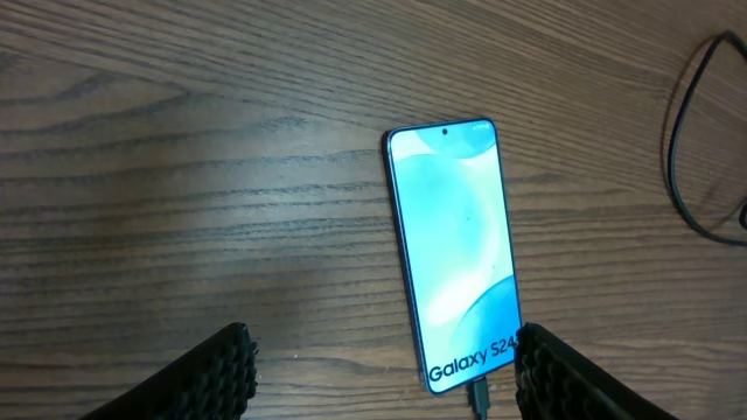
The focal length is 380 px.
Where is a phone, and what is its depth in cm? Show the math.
Location: (454, 257)
Edges: (438, 122), (472, 379)
Size in pixels = √((472 − 438)² + (379 − 122)²) = 259 px
True size ≈ 15.9 cm
Distance from the camera = focal length × true size ÷ size in pixels = 380 × 15.9 ÷ 259 = 23.3 cm
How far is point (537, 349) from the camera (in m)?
0.093
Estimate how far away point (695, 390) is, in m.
0.343
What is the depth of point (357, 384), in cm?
21.4
